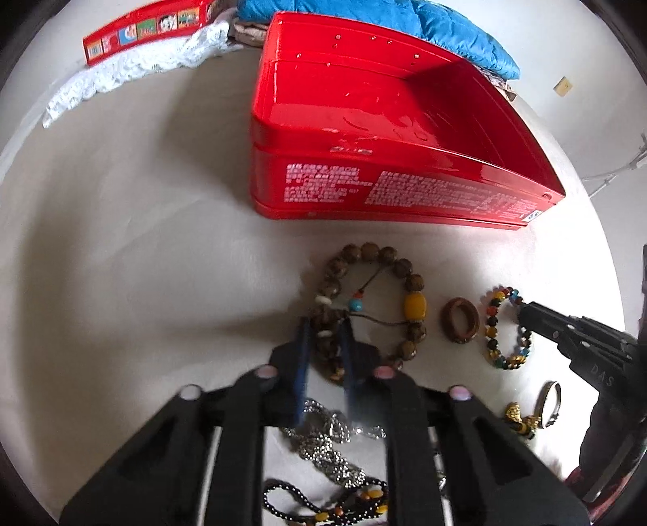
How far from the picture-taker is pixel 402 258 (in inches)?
5.58

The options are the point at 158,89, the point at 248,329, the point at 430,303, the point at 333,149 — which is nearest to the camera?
the point at 333,149

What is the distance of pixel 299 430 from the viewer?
104 millimetres

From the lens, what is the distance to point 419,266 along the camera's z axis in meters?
0.150

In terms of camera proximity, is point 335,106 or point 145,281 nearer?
point 145,281

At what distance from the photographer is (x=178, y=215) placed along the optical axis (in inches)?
5.10

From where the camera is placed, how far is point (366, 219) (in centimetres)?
15.2

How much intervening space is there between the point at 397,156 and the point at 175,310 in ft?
0.435

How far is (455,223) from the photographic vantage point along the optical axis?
167 millimetres

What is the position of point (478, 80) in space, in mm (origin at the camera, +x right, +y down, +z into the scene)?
(190, -230, 196)

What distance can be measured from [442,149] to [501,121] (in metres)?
0.201

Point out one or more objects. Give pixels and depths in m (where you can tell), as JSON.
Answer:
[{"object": "silver chain", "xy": [323, 441]}, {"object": "black bead necklace", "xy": [291, 505]}, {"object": "metal band", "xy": [552, 399]}, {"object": "gold charm", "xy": [516, 414]}, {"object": "open red tin box", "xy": [323, 190], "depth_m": 0.121}, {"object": "brown wooden bead bracelet", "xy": [414, 283]}]

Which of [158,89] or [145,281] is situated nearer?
[145,281]

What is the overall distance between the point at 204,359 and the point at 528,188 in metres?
0.224

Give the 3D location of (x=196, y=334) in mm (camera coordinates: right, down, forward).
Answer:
(-65, 35, 111)

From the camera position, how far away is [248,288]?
0.409 feet

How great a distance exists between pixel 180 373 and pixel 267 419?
70 mm

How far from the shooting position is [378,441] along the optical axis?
10.9 cm
